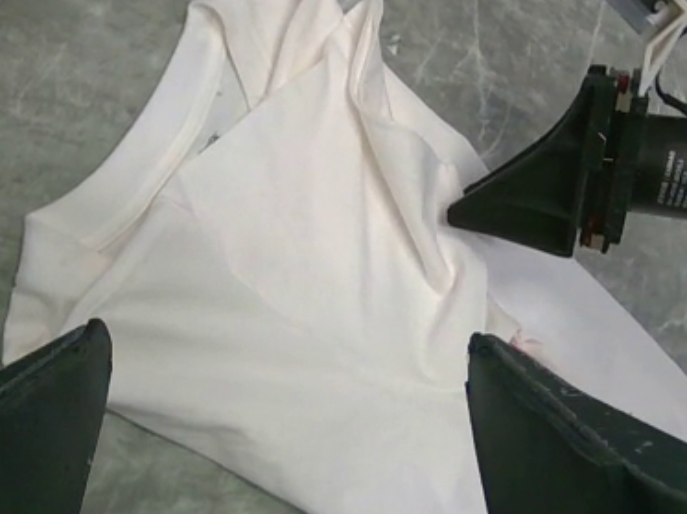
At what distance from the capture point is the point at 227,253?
1.211 feet

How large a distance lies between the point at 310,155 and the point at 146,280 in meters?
0.123

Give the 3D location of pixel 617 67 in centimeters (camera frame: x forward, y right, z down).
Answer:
(67.6, 25.4, -17.6)

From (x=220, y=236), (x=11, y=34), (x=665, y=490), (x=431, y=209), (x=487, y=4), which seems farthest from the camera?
(x=487, y=4)

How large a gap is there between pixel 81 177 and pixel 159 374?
0.323 ft

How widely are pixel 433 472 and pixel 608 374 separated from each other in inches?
8.60

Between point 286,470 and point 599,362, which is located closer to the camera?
point 286,470

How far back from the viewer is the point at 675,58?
29.81 inches

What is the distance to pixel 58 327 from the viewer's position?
303mm

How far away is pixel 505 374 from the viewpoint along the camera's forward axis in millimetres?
123

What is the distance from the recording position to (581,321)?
574mm

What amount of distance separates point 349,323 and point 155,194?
0.131 m

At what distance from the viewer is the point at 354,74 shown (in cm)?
42.7

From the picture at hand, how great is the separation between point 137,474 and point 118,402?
0.137ft

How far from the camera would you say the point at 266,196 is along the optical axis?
389 mm

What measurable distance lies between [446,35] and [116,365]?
337mm

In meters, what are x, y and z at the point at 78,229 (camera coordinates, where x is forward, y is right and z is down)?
(0.326, -0.122, -0.013)

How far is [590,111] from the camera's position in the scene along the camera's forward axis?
388 mm

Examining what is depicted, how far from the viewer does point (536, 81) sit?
0.583 m

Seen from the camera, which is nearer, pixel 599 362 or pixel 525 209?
pixel 525 209

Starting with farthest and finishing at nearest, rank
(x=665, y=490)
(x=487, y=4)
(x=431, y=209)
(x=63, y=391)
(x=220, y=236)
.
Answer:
(x=487, y=4) → (x=431, y=209) → (x=220, y=236) → (x=63, y=391) → (x=665, y=490)

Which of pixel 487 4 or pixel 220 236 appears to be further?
pixel 487 4

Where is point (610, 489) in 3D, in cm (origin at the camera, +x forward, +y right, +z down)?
(7.8, 2.9, 2.5)
